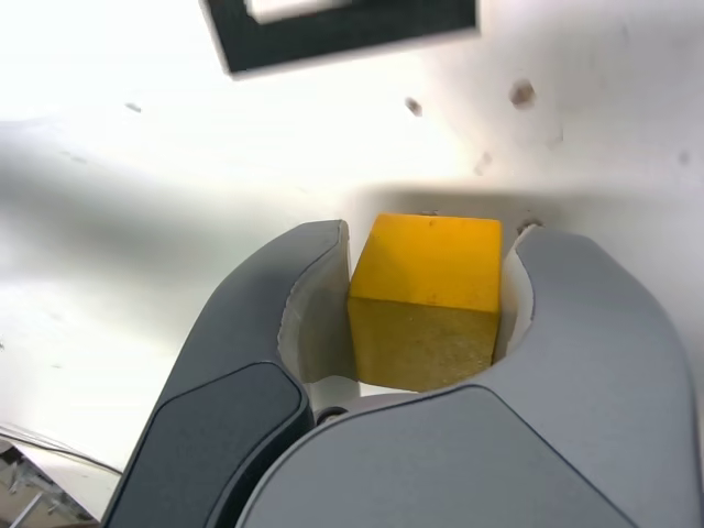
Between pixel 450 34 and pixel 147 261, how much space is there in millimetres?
205

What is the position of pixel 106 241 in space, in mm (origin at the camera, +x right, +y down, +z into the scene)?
(-144, -14, 254)

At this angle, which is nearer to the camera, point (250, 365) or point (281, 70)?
point (250, 365)

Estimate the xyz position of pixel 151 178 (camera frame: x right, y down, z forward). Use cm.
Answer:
(-10.0, -4.4, 21.6)

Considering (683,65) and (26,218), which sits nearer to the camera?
(683,65)

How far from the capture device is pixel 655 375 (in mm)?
64

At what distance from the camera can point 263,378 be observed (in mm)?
74

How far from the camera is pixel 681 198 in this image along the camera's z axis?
157 millimetres

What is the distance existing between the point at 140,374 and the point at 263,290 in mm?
298

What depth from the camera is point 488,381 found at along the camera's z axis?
65 millimetres

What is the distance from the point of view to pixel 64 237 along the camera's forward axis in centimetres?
26.2

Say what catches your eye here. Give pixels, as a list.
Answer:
- matte yellow cube [427, 297]

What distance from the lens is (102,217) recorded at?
9.54 inches

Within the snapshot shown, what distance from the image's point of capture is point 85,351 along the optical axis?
0.341 metres

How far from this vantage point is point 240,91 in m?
0.176

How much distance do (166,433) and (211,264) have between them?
184 millimetres

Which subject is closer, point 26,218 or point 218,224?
point 218,224

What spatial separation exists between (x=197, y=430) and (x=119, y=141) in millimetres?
186
